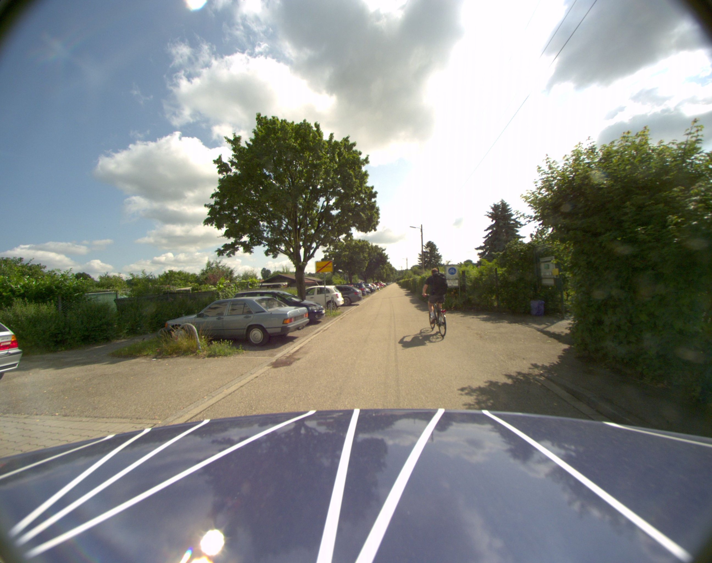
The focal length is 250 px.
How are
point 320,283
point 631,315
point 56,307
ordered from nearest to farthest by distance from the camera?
point 631,315 → point 56,307 → point 320,283

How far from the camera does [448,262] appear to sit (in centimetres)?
5347

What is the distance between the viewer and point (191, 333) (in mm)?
6364

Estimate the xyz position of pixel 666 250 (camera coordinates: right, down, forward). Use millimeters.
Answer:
(3726, -404, 3011)

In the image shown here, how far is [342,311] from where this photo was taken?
15.4 metres

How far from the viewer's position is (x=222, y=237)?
11.3 m

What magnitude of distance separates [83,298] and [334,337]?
8.79 m

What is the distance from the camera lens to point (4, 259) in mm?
16956

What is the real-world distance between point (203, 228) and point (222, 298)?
516 centimetres

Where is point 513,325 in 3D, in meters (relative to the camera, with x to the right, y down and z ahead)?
(5.03, 1.33, 8.08)

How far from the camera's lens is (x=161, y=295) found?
38.2ft

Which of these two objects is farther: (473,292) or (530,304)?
(473,292)

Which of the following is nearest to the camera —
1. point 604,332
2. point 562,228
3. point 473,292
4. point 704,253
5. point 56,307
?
point 704,253

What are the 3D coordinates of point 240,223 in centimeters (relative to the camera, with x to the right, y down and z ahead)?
(-482, -251, 1031)

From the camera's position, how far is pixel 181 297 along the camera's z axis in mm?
12182

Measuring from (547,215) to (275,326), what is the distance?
21.3 ft

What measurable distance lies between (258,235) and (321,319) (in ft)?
19.1

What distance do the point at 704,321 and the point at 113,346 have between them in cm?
1285

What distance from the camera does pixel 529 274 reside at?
30.5ft

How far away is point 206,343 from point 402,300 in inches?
640

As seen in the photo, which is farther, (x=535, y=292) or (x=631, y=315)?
(x=535, y=292)

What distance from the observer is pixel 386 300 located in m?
22.1

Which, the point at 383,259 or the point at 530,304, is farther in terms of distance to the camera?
the point at 383,259
